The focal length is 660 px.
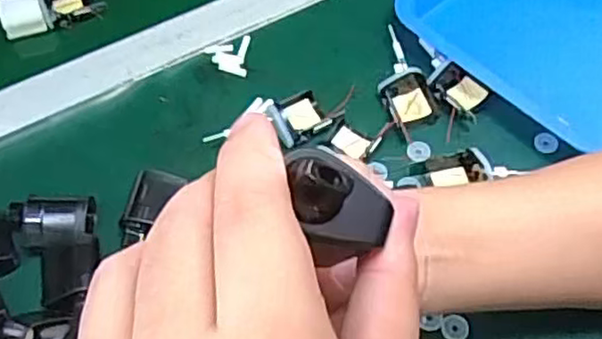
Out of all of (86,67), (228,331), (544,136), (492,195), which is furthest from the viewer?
(86,67)

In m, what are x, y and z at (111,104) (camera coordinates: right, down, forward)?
(-0.147, -0.050, 0.512)

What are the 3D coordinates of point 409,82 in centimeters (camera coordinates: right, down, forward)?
(8.5, -6.8, 51.1)

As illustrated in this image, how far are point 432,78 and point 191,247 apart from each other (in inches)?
15.33

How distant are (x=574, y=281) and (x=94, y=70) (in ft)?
1.273

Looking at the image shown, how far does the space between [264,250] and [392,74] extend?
0.387 meters

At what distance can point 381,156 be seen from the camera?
1.564 feet

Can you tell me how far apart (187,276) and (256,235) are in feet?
0.062

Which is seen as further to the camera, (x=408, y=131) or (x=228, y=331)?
(x=408, y=131)

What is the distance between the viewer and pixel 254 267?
5.76 inches

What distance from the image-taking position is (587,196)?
347 mm

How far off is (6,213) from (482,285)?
31.8cm

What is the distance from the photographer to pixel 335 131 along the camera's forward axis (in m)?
0.494

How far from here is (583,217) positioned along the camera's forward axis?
13.53 inches

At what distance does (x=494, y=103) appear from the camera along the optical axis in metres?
0.501

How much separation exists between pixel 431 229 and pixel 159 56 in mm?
305

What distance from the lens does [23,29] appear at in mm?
564

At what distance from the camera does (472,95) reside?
20.28 inches

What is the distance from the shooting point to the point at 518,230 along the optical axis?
0.335m

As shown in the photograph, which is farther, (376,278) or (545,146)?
(545,146)

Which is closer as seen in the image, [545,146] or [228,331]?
[228,331]

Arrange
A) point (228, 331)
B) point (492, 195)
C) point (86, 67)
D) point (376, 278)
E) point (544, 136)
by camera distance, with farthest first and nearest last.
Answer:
1. point (86, 67)
2. point (544, 136)
3. point (492, 195)
4. point (376, 278)
5. point (228, 331)

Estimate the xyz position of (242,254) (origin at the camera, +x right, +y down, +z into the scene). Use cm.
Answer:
(-1.3, 1.9, 14.9)
